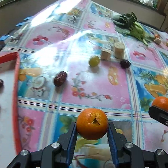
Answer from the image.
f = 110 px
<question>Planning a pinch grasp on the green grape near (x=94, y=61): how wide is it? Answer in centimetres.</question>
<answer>Around 2.3 centimetres, I'd say.</answer>
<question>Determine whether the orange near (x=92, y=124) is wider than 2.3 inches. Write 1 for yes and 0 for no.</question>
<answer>0</answer>
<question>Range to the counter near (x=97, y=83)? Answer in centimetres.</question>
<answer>Somewhere near 20.9 centimetres.</answer>
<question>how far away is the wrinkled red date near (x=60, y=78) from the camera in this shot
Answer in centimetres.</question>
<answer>Estimated at 18.5 centimetres.</answer>
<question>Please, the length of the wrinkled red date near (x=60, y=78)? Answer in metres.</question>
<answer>Probably 0.031 metres.</answer>
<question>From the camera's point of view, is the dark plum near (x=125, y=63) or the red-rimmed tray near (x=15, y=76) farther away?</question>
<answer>The farther one is the dark plum.</answer>
